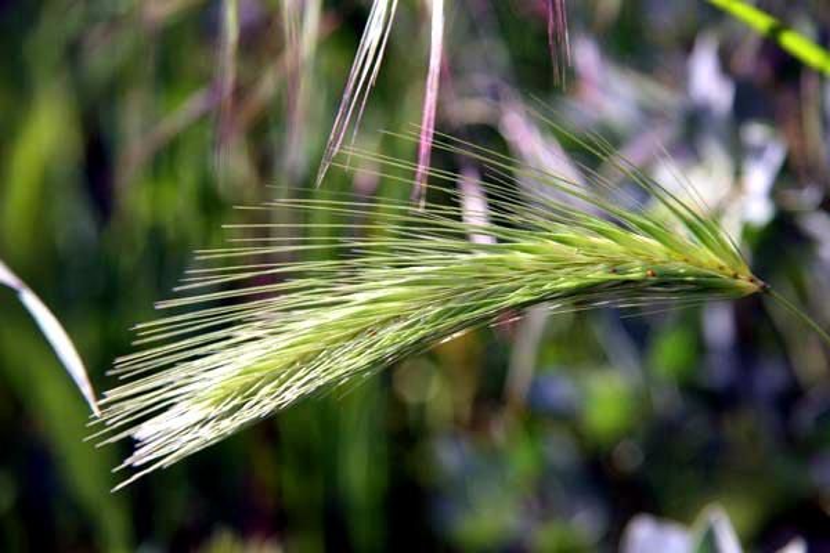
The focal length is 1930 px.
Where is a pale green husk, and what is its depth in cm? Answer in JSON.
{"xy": [400, 293], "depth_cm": 27.3}
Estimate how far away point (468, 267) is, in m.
0.274
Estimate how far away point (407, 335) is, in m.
0.276
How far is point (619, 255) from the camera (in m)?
0.274
